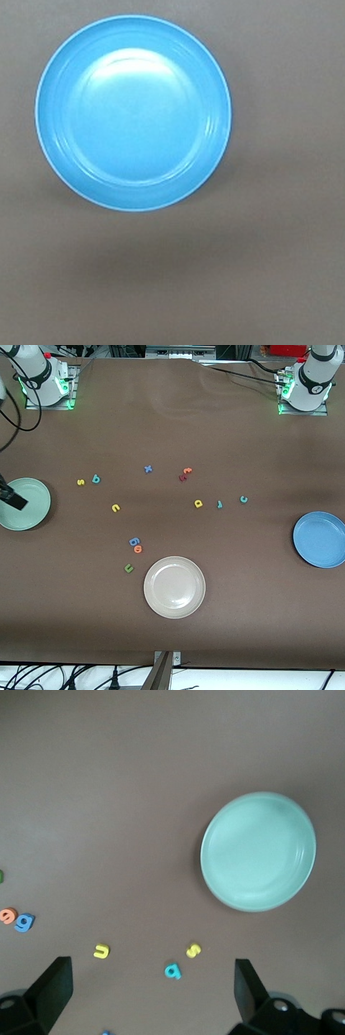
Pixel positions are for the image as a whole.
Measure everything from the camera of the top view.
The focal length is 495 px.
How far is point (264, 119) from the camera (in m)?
0.525
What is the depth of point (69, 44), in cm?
48.0
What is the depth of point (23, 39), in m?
0.499
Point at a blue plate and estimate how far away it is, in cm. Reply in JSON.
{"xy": [135, 112], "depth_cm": 51.6}
